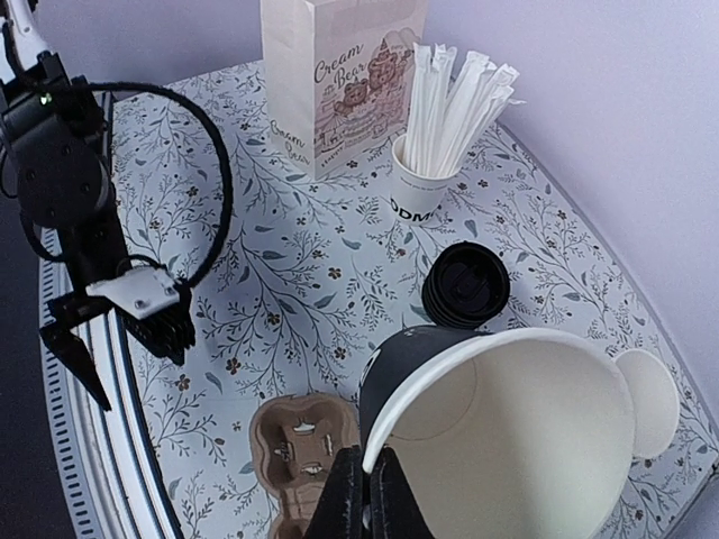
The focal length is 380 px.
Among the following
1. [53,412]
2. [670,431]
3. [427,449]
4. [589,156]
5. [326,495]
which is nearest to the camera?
[326,495]

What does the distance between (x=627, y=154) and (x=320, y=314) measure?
51.3 cm

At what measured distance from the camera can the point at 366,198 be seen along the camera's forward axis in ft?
1.798

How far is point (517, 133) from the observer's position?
67.8cm

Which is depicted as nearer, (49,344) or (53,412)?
(49,344)

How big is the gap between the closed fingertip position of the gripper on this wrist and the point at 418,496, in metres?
0.054

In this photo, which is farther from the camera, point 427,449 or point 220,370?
point 220,370

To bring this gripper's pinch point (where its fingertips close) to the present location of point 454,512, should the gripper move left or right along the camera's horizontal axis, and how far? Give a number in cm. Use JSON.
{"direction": "right", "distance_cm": 3.4}

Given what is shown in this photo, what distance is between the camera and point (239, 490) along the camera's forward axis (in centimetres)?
33.5

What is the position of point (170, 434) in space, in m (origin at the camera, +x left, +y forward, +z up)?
(0.209, 0.356, -0.182)

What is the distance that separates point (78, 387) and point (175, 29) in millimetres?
702

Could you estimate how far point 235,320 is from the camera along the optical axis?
433mm

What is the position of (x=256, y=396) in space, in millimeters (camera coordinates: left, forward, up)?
(114, 390, -141)

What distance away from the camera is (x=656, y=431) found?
210mm

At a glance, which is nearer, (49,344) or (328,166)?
(49,344)

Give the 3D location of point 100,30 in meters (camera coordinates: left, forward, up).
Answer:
(0.526, 0.545, 0.477)

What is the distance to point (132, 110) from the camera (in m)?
0.631

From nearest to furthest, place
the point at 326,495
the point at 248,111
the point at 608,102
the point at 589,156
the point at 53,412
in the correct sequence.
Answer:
the point at 326,495 < the point at 53,412 < the point at 608,102 < the point at 589,156 < the point at 248,111

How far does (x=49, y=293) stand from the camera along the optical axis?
1.366 ft

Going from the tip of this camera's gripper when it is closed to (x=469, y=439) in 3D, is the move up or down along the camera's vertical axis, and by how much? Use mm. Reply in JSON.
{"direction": "down", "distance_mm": 28}

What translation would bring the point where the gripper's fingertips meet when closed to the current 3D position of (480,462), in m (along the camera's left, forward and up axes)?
(-0.050, 0.051, -0.032)

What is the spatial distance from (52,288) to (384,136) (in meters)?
0.574

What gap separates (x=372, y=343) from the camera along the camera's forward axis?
1.428ft

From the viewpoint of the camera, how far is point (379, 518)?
6.3 centimetres

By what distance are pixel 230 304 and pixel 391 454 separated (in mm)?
394

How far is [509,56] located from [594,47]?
0.636 ft

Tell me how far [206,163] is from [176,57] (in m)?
0.358
